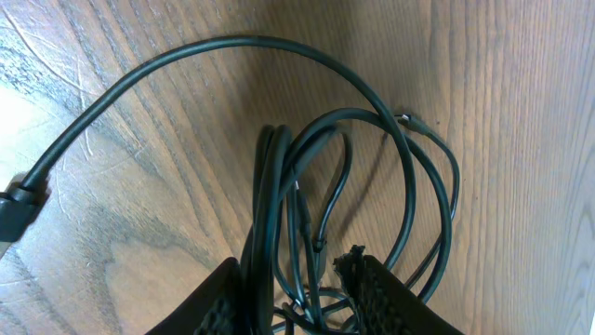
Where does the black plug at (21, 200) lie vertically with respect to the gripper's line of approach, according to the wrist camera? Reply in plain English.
The vertical component of the black plug at (21, 200)'s offset from the gripper axis, in the wrist image, is 5mm up.
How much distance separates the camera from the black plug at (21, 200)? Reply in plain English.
In this image, the depth of the black plug at (21, 200) is roughly 125mm.
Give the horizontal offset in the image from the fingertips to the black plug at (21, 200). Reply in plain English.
Relative to the jaws, the side-to-side position of the black plug at (21, 200) is 115mm to the left.
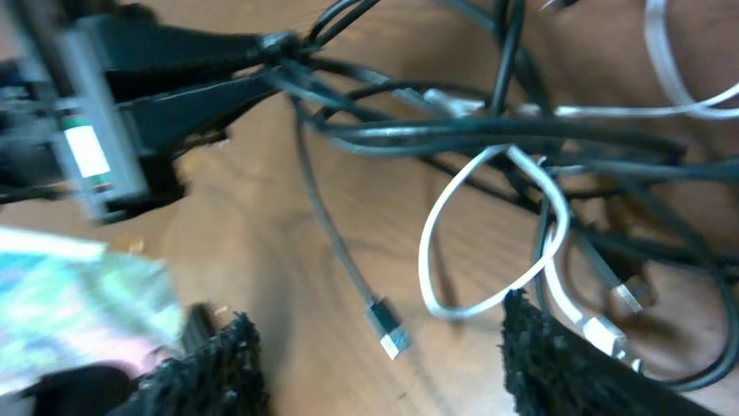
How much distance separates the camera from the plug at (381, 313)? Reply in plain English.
In this image, the depth of the plug at (381, 313) is roughly 269mm.
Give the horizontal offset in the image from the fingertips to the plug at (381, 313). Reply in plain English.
Relative to the jaws, the side-to-side position of the plug at (381, 313) is 10mm to the right.
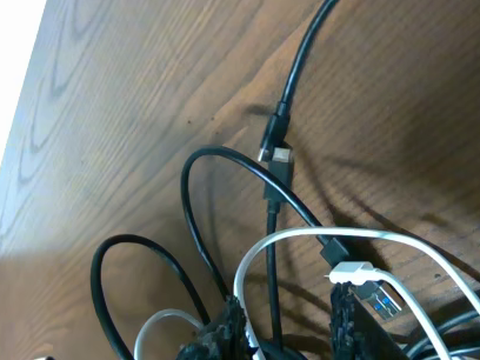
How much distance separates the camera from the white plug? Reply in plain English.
In this image, the depth of the white plug is roughly 160mm.
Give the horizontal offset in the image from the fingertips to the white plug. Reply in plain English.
Relative to the jaws, the side-to-side position of the white plug is 33mm to the right.
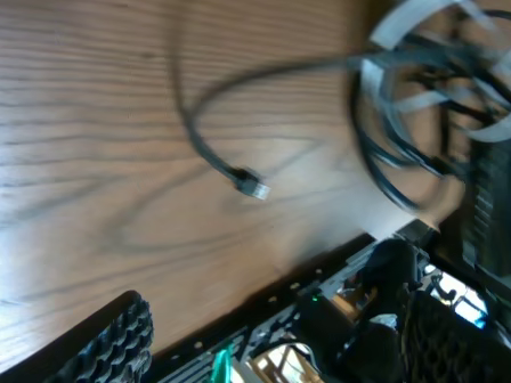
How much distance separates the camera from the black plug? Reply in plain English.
In this image, the depth of the black plug is roughly 279mm.
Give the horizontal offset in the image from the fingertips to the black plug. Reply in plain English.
Relative to the jaws, the side-to-side position of the black plug is 20mm to the left.
